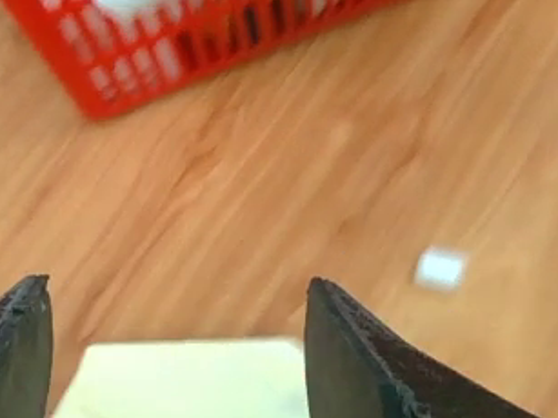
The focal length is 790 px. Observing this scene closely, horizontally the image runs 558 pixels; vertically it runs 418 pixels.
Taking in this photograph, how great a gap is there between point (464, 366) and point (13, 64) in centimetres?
37.7

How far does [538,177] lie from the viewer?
0.468m

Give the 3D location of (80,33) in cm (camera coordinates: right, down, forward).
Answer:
(-11.4, -10.0, 43.9)

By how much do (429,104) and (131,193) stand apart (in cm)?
19.4

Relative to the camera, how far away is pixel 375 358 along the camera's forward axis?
0.353 ft

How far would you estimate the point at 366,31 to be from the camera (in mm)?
541

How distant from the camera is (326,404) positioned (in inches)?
5.10

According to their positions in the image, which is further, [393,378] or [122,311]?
[122,311]

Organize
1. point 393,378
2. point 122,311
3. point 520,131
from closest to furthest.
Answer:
1. point 393,378
2. point 122,311
3. point 520,131

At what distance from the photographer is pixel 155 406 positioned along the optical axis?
0.415 metres

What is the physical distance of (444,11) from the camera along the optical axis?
0.543 m

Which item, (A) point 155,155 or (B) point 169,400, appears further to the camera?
(A) point 155,155

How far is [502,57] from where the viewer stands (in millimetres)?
517

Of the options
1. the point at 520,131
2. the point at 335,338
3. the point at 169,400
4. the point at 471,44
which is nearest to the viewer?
the point at 335,338

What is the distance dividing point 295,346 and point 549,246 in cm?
14.8

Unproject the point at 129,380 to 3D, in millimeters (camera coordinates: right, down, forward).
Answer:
(-82, 94, 424)

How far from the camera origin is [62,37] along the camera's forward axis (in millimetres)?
435

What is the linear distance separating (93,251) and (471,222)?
8.71 inches

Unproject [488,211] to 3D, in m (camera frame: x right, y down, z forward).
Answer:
(0.116, 0.002, 0.459)

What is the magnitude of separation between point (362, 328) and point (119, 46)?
37.5 centimetres

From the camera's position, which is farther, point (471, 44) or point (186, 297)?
point (471, 44)

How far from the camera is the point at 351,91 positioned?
0.515 m

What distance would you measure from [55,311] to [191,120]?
154 millimetres
